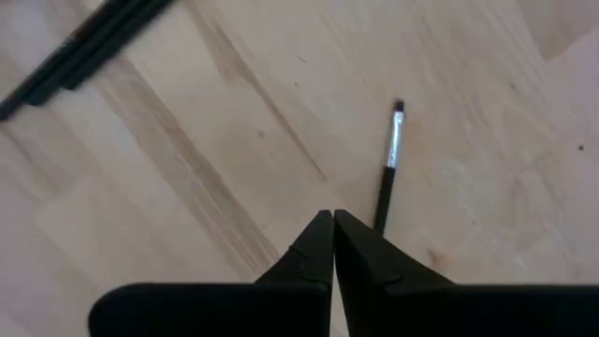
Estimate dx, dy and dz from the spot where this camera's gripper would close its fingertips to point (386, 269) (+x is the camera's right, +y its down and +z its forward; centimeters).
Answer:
(0.7, 0.2, -4.6)

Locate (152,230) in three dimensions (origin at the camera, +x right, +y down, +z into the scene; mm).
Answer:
(-82, 33, 166)

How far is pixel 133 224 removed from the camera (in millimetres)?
165

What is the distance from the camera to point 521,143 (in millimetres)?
176

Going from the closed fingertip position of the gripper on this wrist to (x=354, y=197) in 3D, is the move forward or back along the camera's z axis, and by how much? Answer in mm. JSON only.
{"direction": "forward", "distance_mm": 64}

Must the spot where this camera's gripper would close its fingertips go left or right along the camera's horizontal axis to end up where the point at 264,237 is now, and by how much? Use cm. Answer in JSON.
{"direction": "left", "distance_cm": 3.1}

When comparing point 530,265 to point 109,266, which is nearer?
point 109,266

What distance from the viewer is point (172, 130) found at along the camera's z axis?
0.16 m

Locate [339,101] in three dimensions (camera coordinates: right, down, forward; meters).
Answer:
(0.021, -0.037, 0.164)

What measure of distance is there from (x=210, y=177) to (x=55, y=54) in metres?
0.10

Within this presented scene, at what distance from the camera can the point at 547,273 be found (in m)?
0.19

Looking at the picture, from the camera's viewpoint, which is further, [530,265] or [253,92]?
[530,265]

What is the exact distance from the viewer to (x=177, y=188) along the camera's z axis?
164mm

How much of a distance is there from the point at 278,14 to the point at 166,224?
127mm

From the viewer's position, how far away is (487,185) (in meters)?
0.18

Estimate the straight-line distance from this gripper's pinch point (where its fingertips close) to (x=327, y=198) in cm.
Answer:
6.2

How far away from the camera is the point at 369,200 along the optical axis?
0.17 metres

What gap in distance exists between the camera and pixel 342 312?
183 mm

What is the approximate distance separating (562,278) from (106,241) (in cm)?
27.7

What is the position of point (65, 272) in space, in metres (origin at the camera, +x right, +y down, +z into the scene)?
(-0.130, 0.057, 0.166)

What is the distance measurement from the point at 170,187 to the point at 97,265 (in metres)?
0.06

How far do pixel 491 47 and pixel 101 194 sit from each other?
227 mm

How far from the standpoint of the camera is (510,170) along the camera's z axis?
0.18 metres

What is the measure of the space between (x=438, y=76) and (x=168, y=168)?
15.5cm
